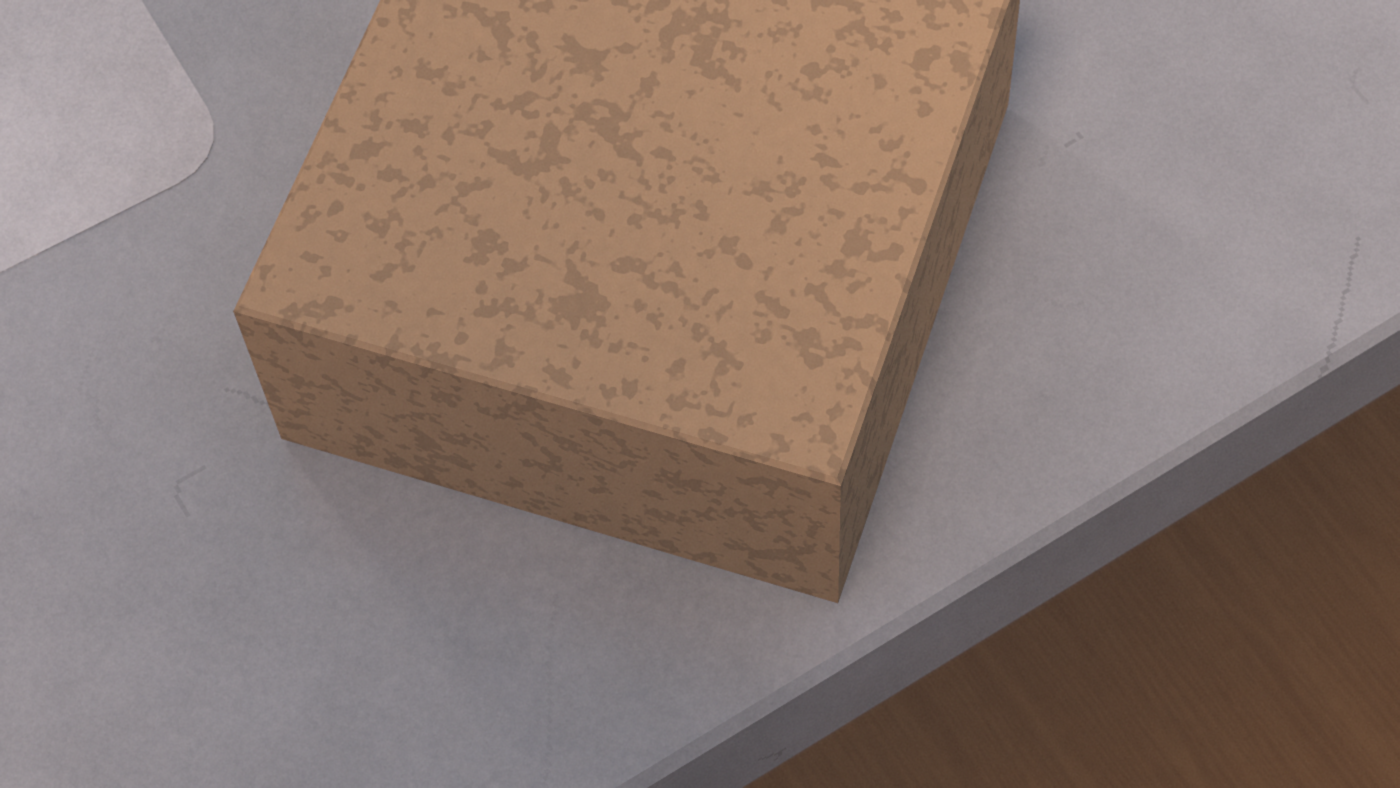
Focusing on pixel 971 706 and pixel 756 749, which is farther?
pixel 971 706

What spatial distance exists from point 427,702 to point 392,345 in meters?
0.059

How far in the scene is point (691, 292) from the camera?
1.362 feet

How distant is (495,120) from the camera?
0.431 metres

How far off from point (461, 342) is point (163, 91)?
107 millimetres

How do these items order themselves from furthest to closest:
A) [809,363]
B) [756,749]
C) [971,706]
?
[971,706], [756,749], [809,363]

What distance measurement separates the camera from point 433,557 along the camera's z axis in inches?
17.54

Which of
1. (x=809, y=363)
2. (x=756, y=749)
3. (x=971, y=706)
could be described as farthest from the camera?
(x=971, y=706)

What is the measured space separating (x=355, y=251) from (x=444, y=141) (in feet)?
0.076

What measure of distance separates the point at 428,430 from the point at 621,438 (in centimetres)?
3.7

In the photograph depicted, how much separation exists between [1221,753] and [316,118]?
25.97 inches

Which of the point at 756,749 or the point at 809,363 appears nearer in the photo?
the point at 809,363

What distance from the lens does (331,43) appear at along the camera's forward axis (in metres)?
0.493

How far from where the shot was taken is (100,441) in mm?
457

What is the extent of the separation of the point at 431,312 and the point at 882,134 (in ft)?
0.245

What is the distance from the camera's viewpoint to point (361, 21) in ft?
1.623

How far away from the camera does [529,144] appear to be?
42.8cm

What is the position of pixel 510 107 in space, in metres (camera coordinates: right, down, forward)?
(-0.030, -0.045, 0.432)

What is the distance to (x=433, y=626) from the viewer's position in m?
0.440

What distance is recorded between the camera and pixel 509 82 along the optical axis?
434mm

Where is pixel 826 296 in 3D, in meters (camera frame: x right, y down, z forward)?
(0.019, -0.015, 0.414)

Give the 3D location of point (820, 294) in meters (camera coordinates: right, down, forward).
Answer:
(0.018, -0.015, 0.414)
